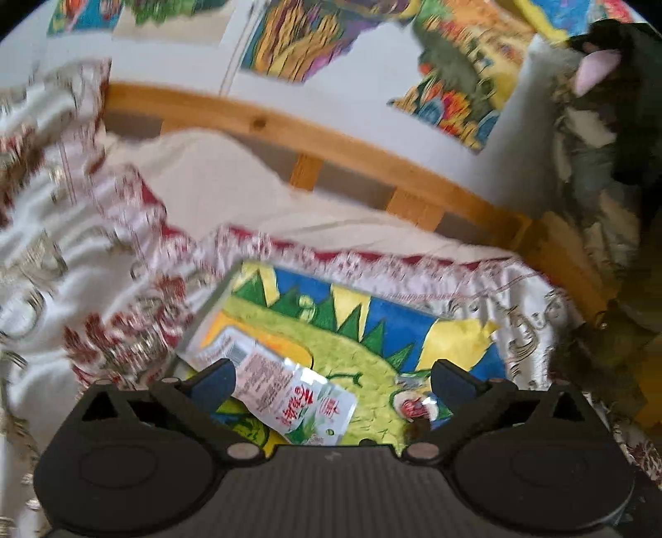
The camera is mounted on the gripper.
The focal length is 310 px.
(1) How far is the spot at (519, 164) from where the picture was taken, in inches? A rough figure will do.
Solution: 23 in.
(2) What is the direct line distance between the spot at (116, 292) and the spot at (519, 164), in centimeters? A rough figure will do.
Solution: 80 cm.
